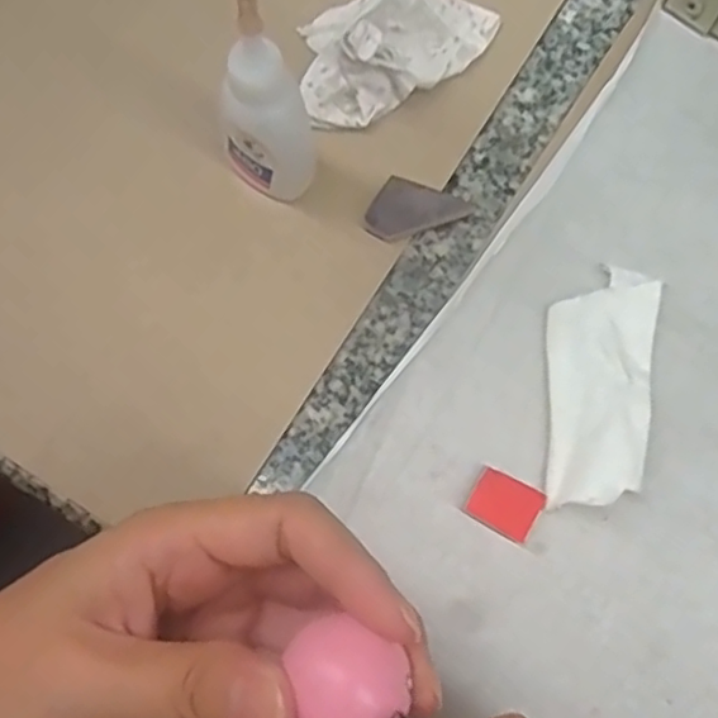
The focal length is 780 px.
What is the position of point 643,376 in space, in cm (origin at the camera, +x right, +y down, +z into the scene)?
(9.7, 0.6, 26.8)

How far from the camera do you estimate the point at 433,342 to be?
0.271 metres

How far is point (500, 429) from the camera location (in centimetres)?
26.7

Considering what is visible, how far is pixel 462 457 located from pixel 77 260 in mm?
290

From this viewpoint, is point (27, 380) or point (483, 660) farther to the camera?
point (27, 380)

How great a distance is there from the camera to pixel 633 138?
0.293 m

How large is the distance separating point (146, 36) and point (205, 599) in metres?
0.311

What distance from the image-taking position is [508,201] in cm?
28.8

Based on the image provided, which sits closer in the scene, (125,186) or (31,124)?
(31,124)

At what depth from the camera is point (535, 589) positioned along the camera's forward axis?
0.827ft

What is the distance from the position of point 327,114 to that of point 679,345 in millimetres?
150

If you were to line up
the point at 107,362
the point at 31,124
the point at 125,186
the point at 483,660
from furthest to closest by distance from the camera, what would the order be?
the point at 107,362
the point at 125,186
the point at 31,124
the point at 483,660

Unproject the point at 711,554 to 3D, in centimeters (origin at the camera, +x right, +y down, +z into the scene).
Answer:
(11.6, 6.4, 25.7)

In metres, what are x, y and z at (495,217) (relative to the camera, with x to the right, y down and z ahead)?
(0.049, -0.051, 0.287)

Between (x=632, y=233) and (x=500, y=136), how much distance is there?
60mm

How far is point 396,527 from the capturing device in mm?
256

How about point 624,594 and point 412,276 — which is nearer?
point 624,594

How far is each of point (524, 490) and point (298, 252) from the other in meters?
0.297

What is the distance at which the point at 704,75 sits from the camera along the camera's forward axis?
0.303m

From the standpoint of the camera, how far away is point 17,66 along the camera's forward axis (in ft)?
1.206

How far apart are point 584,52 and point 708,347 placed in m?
0.122

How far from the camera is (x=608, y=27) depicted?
0.309 metres

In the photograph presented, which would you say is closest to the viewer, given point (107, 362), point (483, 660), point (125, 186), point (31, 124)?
point (483, 660)
